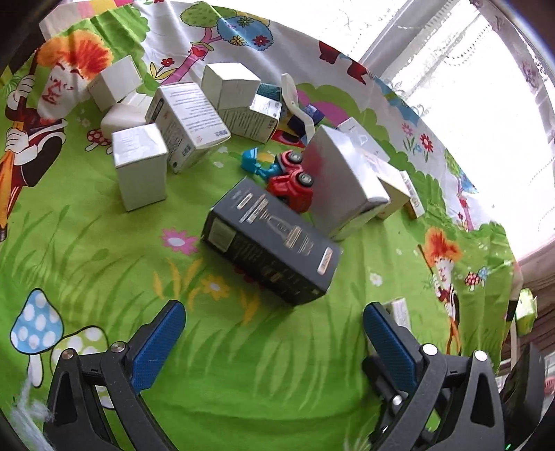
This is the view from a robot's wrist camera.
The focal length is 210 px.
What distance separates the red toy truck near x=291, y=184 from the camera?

Approximately 16.8 centimetres.

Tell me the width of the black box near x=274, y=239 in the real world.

Approximately 5.2 centimetres.

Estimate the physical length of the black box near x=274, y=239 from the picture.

Approximately 8.2 centimetres.

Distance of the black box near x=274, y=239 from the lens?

Approximately 12.2 centimetres.

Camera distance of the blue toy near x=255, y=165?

Approximately 18.6 centimetres.

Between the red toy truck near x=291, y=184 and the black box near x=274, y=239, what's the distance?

Approximately 6.6 centimetres.

